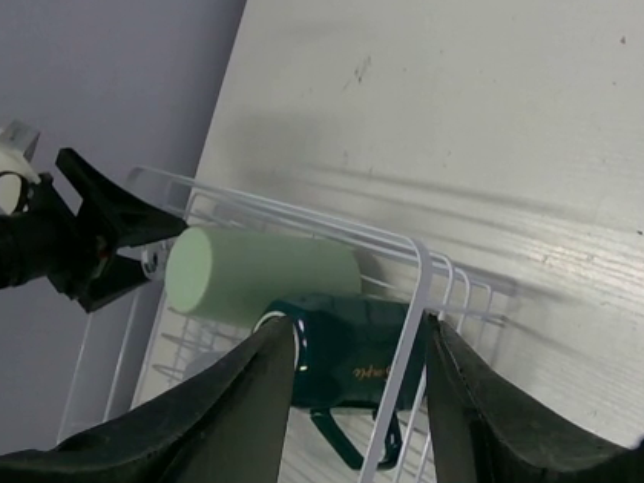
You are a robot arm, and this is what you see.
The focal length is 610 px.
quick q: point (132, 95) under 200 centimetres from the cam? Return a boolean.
True

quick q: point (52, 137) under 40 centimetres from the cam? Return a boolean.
False

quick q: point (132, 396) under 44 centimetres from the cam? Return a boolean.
False

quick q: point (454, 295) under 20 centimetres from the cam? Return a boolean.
False

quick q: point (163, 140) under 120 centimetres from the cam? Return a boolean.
True

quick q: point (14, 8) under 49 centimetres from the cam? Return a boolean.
False

